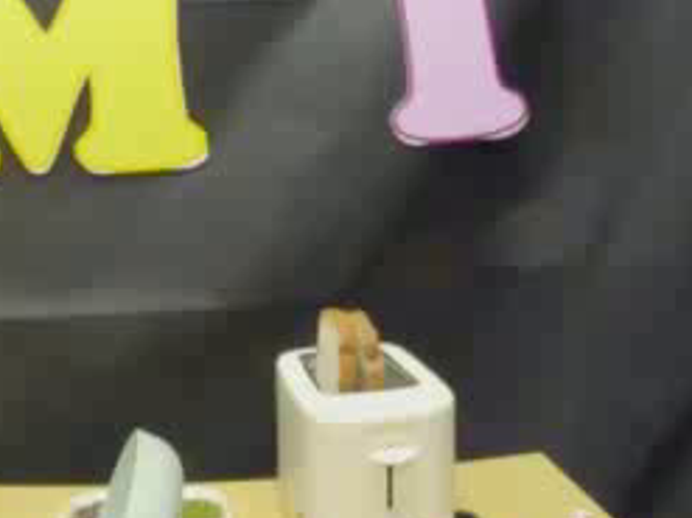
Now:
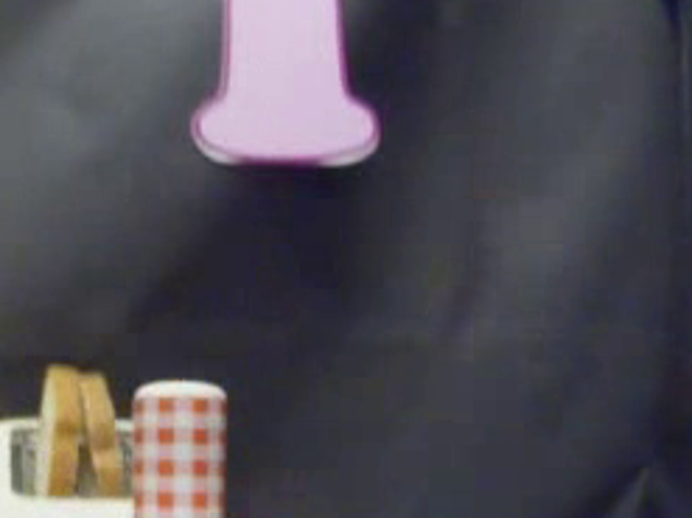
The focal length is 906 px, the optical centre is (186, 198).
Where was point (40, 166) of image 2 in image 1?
[281, 162]
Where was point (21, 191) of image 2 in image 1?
[268, 182]
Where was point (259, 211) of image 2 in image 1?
[446, 176]
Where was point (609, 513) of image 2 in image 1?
out of view
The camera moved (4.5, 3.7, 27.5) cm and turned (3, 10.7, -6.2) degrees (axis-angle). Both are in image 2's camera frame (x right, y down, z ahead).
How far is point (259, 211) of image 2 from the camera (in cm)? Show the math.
Same point in image 1: (446, 176)
Lens distortion: too large to triangulate
Depth: about 79.1 cm
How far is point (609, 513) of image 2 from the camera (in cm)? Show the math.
Same point in image 1: out of view, so can't triangulate
Depth: about 83.6 cm
